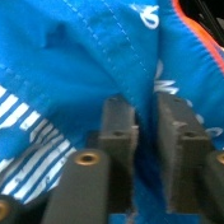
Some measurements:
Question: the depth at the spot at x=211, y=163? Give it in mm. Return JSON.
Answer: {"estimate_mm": 70}

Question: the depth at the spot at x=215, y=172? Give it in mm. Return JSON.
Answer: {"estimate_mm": 66}

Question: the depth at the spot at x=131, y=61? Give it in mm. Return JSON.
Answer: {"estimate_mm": 103}

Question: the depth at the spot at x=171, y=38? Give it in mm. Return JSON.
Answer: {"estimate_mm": 117}

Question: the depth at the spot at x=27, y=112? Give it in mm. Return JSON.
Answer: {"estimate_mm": 96}

